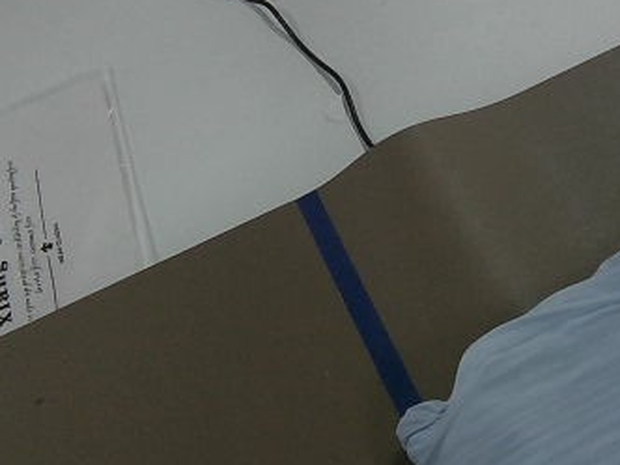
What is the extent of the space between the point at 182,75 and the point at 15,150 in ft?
0.395

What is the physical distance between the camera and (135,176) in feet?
1.822

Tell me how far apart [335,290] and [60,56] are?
0.372m

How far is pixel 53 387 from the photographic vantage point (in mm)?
366

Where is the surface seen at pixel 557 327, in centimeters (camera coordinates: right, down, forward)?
(8.8, 3.4, 30.5)

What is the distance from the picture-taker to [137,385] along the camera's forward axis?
0.356 meters

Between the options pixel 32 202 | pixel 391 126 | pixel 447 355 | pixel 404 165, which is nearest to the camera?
pixel 447 355

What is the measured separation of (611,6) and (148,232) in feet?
1.054

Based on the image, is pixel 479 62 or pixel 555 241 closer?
pixel 555 241

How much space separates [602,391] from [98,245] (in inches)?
13.07

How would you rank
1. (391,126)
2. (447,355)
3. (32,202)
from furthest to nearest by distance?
(32,202), (391,126), (447,355)

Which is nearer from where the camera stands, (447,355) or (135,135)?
(447,355)

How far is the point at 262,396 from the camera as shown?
33.8 centimetres

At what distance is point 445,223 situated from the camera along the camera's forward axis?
35.7 centimetres

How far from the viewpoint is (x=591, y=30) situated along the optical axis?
20.89 inches

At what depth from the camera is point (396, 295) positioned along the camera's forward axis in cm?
34.6

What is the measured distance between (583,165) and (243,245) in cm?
14.9

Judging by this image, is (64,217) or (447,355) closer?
(447,355)

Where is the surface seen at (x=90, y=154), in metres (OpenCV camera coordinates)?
(-0.142, -0.051, 0.575)

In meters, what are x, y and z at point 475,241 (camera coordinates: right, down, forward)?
(0.067, 0.004, 0.349)

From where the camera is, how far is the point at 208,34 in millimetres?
613

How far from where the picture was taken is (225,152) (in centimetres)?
54.8

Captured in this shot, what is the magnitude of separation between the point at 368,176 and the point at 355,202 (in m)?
0.014
